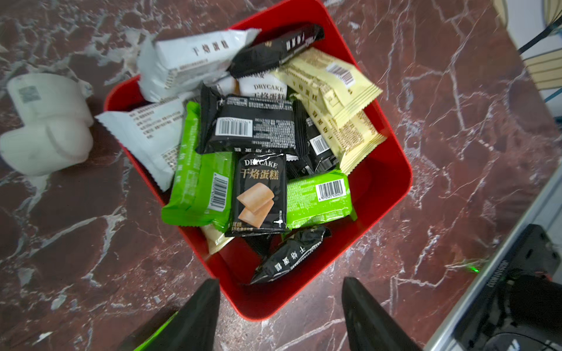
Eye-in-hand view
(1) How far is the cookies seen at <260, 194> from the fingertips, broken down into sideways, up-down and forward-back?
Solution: Shift 16 mm to the left, 3 mm up and 72 mm forward.
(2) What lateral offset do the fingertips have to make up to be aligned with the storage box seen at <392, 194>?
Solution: Maybe 106 mm to the right.
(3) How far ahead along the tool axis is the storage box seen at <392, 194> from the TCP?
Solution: 95 mm.
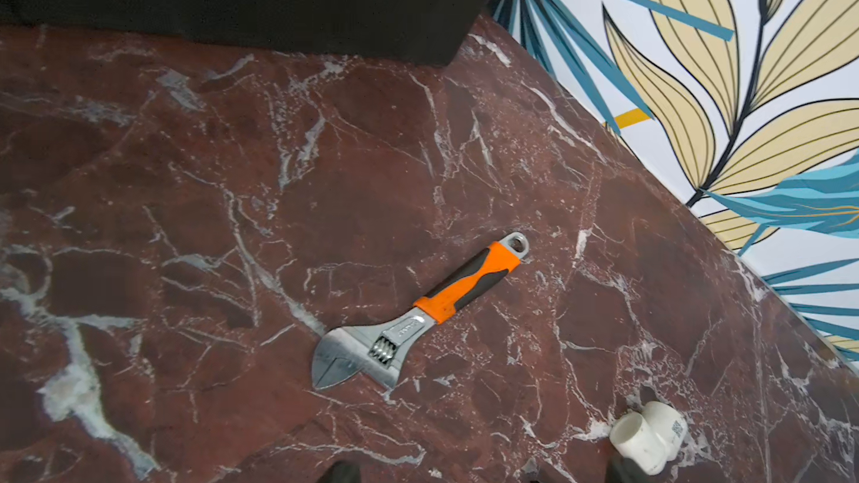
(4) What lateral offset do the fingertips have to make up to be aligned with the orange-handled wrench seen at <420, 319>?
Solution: Maybe 44 mm to the left.
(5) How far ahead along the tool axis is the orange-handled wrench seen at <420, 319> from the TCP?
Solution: 174 mm.
